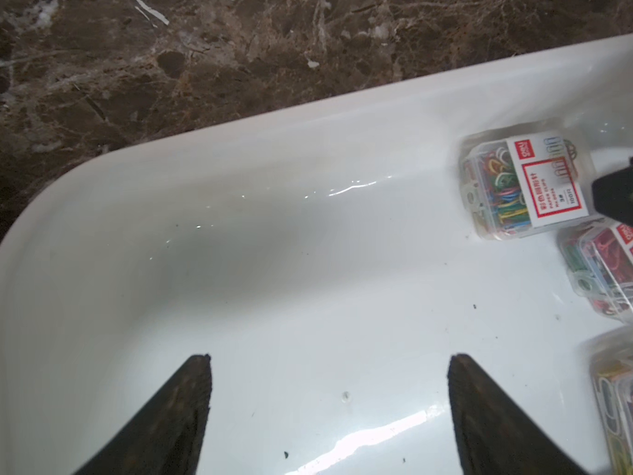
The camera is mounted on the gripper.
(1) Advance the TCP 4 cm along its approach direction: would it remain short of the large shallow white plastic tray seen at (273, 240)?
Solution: Yes
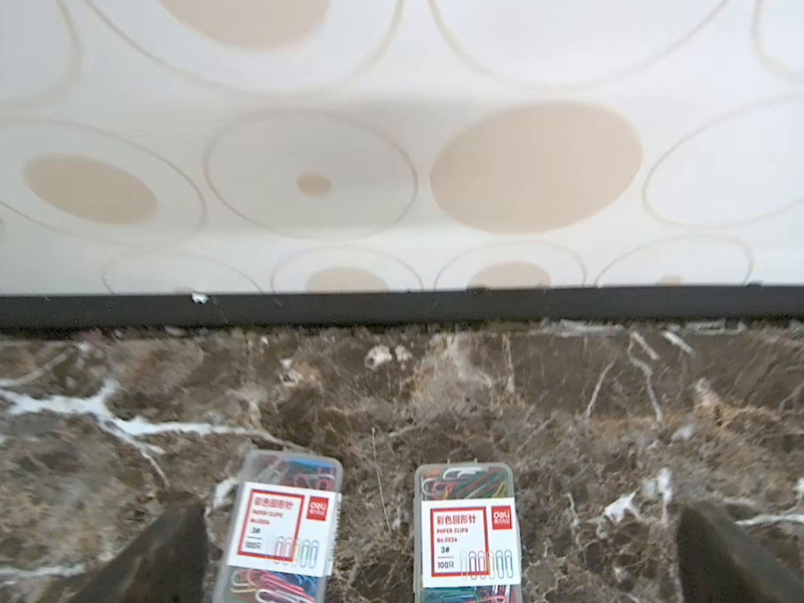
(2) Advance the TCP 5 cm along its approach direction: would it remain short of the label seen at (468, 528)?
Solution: Yes
